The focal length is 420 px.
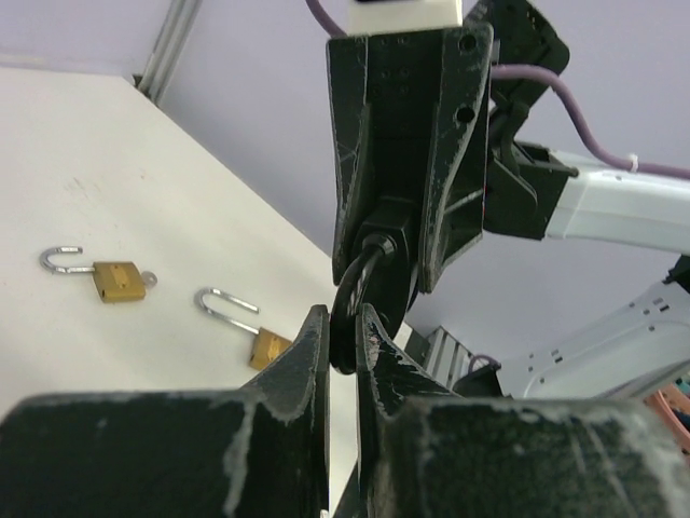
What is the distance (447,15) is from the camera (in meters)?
0.20

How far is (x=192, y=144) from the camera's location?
2.403 ft

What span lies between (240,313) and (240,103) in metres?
0.45

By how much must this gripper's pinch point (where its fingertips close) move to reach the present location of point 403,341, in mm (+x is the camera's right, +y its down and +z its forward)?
(88, 117, 542)

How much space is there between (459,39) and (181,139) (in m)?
0.65

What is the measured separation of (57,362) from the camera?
1.136 feet

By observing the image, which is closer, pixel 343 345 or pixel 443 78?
pixel 343 345

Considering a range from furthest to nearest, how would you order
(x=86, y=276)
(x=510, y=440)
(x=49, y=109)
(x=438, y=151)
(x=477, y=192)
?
(x=49, y=109) → (x=86, y=276) → (x=477, y=192) → (x=438, y=151) → (x=510, y=440)

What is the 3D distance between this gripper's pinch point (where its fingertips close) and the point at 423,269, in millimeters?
38

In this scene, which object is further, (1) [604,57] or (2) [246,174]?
(2) [246,174]

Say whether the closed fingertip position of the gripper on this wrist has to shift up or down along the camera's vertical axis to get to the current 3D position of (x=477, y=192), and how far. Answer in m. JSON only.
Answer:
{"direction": "up", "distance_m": 0.052}

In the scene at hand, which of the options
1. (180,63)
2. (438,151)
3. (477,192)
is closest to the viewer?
(438,151)

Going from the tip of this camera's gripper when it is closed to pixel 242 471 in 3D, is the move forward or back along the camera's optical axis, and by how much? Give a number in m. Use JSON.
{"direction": "back", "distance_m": 0.114}

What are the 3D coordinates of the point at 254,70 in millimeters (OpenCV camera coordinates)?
(-173, -334, 746)

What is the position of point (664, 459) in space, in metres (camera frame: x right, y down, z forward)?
(0.023, 0.015, 0.031)

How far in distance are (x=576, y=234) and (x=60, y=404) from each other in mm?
346

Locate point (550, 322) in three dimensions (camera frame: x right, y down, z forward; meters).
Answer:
(0.344, 0.111, 0.725)

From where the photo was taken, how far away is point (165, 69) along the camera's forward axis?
0.79m

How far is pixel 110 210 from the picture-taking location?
0.50 meters

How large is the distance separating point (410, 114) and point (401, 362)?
0.13 meters

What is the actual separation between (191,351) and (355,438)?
208 mm

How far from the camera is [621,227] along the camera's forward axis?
31.6cm

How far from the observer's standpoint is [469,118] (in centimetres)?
18.2

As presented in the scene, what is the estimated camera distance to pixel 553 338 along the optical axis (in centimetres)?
73.3

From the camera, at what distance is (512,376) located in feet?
1.47

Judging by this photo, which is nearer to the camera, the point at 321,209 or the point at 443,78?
the point at 443,78

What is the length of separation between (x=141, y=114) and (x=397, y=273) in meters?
0.70
